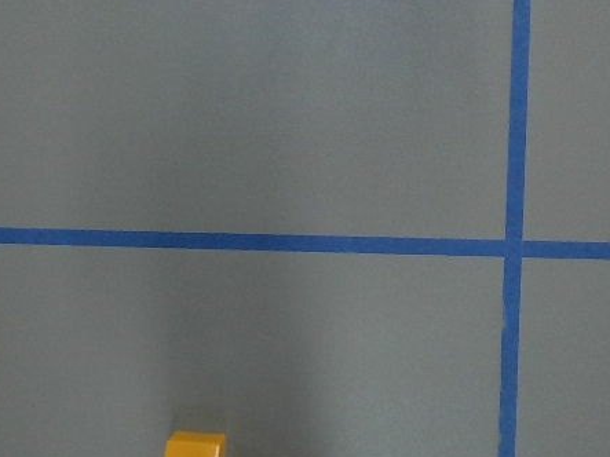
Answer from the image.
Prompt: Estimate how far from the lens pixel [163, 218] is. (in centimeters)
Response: 38.5 cm

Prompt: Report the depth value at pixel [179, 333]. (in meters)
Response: 0.384 m

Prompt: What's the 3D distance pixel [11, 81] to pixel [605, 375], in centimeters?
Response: 39.6 cm

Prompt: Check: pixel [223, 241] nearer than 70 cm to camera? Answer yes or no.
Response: yes

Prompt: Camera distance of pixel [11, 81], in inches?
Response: 15.4 in

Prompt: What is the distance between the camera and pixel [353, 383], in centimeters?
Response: 37.9 cm

